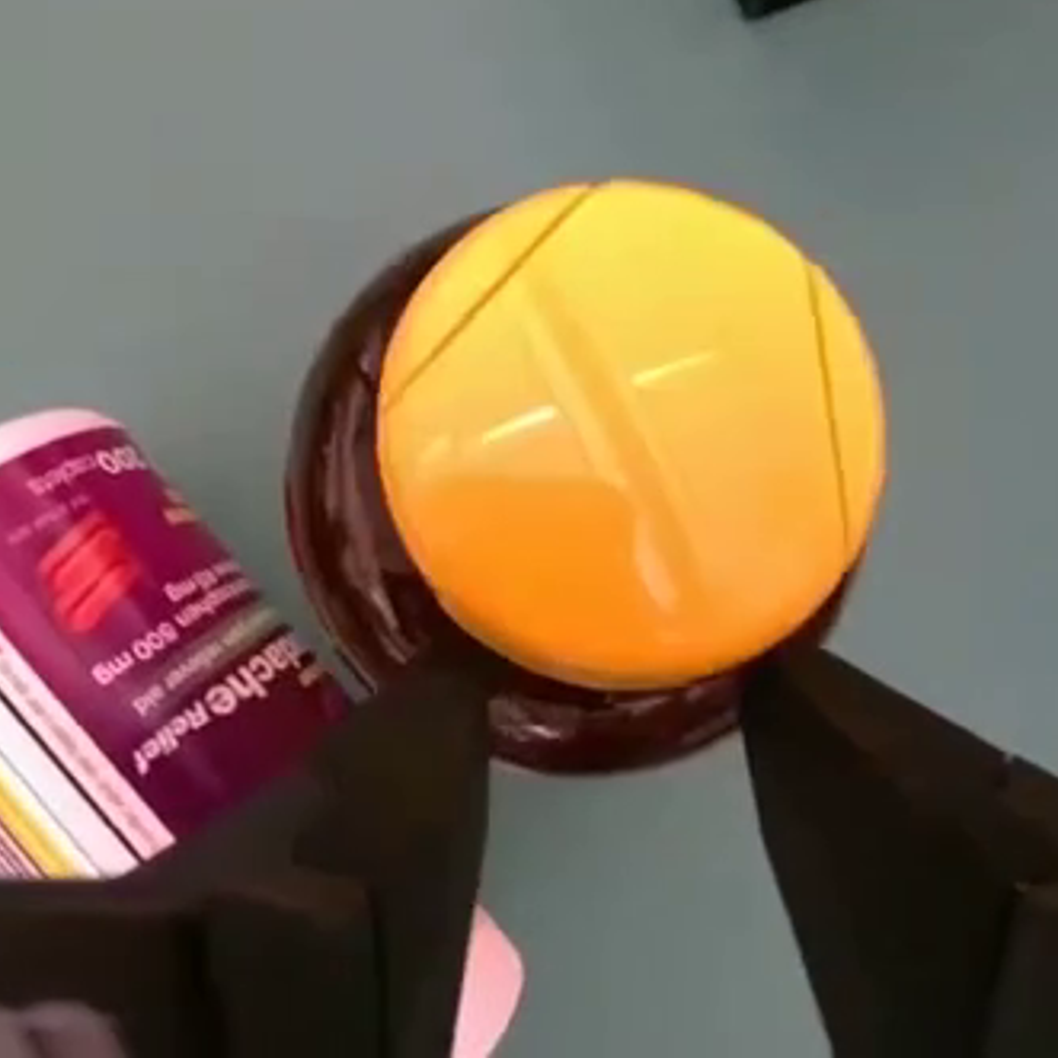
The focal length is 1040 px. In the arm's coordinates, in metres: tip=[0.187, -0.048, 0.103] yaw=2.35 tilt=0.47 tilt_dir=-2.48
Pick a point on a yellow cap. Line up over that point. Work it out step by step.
Yellow cap: pixel (628, 433)
Going straight down, the gripper lands at: (613, 664)
Offset right in the picture ≈ -0.002 m
Offset up in the picture ≈ 0.020 m
Picture right, in the arm's axes = (cos(yaw), sin(yaw)) = (cos(2.35), sin(2.35)) = (-0.703, 0.711)
Picture up, in the arm's axes = (-sin(yaw), cos(yaw)) = (-0.711, -0.703)
Move = offset right · picture right + offset up · picture up = -0.002 · (-0.703, 0.711) + 0.020 · (-0.711, -0.703) = (-0.013, -0.015) m
Goal = tip + move = (0.187, -0.048) + (-0.013, -0.015) = (0.174, -0.063) m
Length of the move = √((-0.013)² + (-0.015)²) = 0.01985 m
Already lined up (within 0.02 m)? 0.01985 < 0.02, so yes
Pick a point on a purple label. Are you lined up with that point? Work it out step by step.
Purple label: pixel (62, 676)
Going straight down, the gripper lands at: (613, 664)
Offset right in the picture ≈ -0.075 m
Offset up in the picture ≈ -0.005 m
Picture right, in the arm's axes = (cos(yaw), sin(yaw)) = (cos(2.35), sin(2.35)) = (-0.703, 0.711)
Picture up, in the arm's axes = (-sin(yaw), cos(yaw)) = (-0.711, -0.703)
Move = offset right · picture right + offset up · picture up = -0.075 · (-0.703, 0.711) + (-0.005) · (-0.711, -0.703) = (0.056, -0.050) m
Goal = tip + move = (0.187, -0.048) + (0.056, -0.050) = (0.243, -0.098) m
Length of the move = √(0.056² + (-0.050)²) = 0.075 m
Lined up (within 0.02 m)? 0.075 ≥ 0.02, so no
